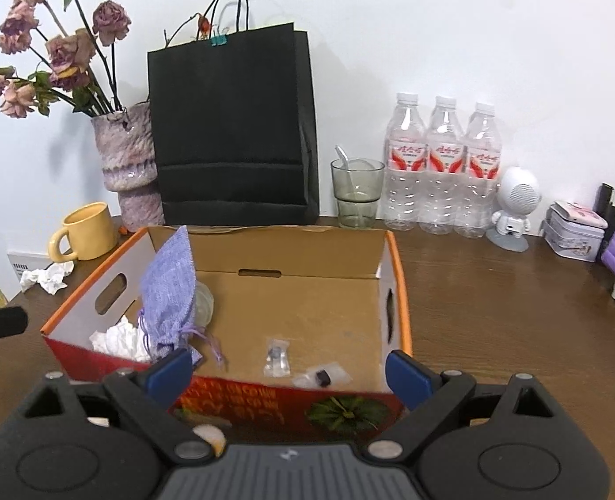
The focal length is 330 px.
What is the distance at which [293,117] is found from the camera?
1.359ft

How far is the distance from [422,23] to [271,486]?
0.574 metres

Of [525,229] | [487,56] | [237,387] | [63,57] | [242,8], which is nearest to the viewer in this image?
[237,387]

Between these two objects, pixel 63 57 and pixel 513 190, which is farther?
pixel 513 190

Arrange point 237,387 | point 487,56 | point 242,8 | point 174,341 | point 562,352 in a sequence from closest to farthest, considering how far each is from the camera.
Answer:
point 237,387 < point 174,341 < point 562,352 < point 487,56 < point 242,8

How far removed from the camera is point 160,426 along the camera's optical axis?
5.7cm

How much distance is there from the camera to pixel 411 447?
0.178 feet

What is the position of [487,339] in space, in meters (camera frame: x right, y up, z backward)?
(0.201, -0.094, -0.315)

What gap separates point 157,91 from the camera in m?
0.438

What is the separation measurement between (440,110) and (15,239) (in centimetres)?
135.1

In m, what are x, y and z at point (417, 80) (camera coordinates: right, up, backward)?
(0.178, 0.275, -0.459)

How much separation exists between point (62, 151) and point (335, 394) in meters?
0.858

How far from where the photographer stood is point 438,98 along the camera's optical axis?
444 mm

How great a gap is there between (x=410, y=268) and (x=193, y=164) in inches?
14.36

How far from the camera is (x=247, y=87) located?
1.354 feet

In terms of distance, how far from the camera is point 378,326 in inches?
13.45

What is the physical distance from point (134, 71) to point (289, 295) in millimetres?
540

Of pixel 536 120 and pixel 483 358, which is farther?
pixel 536 120

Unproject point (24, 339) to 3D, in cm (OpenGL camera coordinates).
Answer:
(-39.2, -11.6, -31.8)

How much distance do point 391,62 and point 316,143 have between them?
0.627 ft

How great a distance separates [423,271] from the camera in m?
0.434

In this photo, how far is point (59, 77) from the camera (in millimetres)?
333
